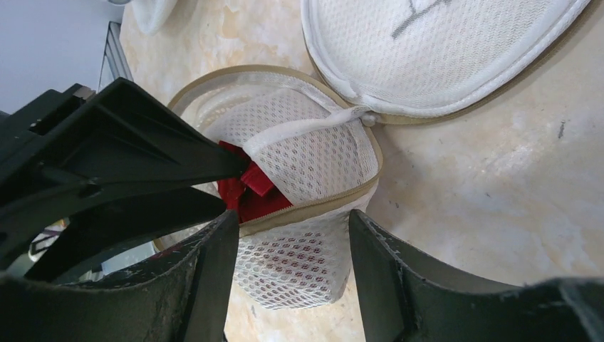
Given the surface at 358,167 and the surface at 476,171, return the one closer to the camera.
The surface at 476,171.
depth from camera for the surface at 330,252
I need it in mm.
157 mm.
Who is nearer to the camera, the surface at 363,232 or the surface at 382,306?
The surface at 382,306.
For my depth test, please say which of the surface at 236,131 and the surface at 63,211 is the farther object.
The surface at 236,131.
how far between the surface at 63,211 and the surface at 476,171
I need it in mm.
188 mm.
